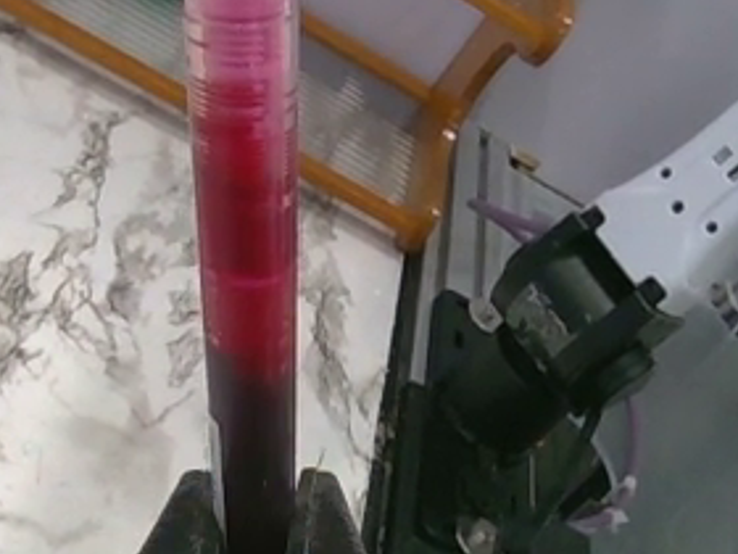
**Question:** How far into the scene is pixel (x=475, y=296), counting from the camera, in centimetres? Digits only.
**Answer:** 70.0

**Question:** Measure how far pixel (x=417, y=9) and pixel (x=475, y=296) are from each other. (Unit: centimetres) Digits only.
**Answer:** 22.9

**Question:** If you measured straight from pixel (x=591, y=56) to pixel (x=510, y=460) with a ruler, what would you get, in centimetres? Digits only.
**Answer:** 35.3

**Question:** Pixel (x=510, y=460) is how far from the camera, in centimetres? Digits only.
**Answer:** 58.8

